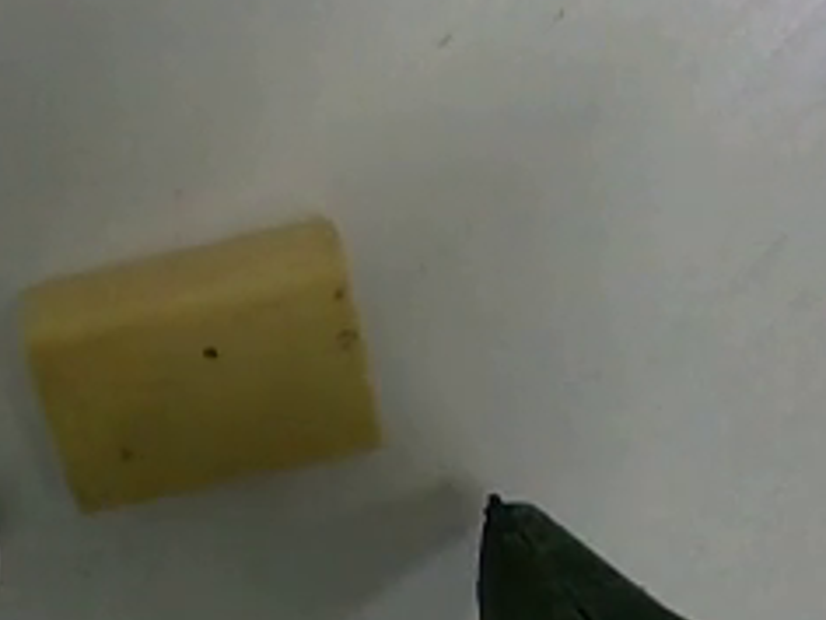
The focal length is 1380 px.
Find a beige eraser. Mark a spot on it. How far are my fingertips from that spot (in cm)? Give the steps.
Where the fingertips would meet: pixel (220, 529), depth: about 14.9 cm
Beige eraser: pixel (194, 366), depth: about 13.3 cm
Ahead = object depth - fingertip depth = 13.3 - 14.9 = -1.6 cm
Right of the fingertips: about -0.2 cm
Down from the fingertips: about -1.8 cm
Distance = sqrt(ahead^2 + right^2 + down^2) = sqrt((-1.6)^2 + (-0.2)^2 + (-1.8)^2) = 2.4 cm
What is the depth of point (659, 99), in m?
0.134
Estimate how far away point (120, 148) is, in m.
0.133
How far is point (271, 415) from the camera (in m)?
0.136
